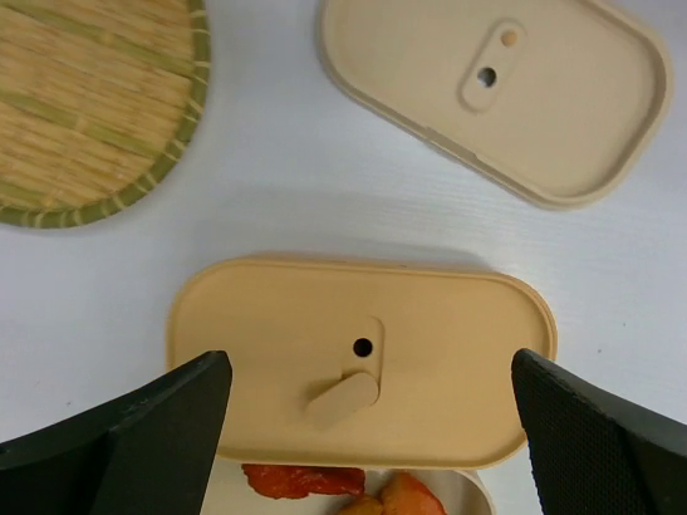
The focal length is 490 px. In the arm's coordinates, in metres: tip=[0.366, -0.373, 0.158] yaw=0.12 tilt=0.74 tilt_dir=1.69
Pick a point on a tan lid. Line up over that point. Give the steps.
Tan lid: pixel (366, 364)
Spot straight below the gripper: (368, 314)
Offset right in the image ≈ -0.002 m
Offset up in the image ≈ -0.026 m
Image right, in the arm's axes = (cos(yaw), sin(yaw)) = (cos(0.12), sin(0.12)) = (0.993, 0.120)
Image up, in the arm's axes = (-sin(yaw), cos(yaw)) = (-0.120, 0.993)
Move = offset right × image right + offset up × image up = -0.002 × (0.993, 0.120) + (-0.026) × (-0.120, 0.993) = (0.001, -0.026) m
Goal = tip + move = (0.366, -0.373) + (0.001, -0.026) = (0.367, -0.399) m
Length of the move = √(0.001² + (-0.026)²) = 0.026 m
Lined up to begin with (within 0.02 m)? 0.026 ≥ 0.02, so no
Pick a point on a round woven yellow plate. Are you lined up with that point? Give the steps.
Round woven yellow plate: pixel (82, 91)
Spot straight below the gripper: (368, 314)
Offset right in the image ≈ -0.149 m
Offset up in the image ≈ 0.115 m
Image right, in the arm's axes = (cos(yaw), sin(yaw)) = (cos(0.12), sin(0.12)) = (0.993, 0.120)
Image up, in the arm's axes = (-sin(yaw), cos(yaw)) = (-0.120, 0.993)
Move = offset right × image right + offset up × image up = -0.149 × (0.993, 0.120) + 0.115 × (-0.120, 0.993) = (-0.162, 0.096) m
Goal = tip + move = (0.366, -0.373) + (-0.162, 0.096) = (0.204, -0.277) m
Length of the move = √((-0.162)² + 0.096²) = 0.188 m
Lined up (within 0.02 m)? 0.188 ≥ 0.02, so no
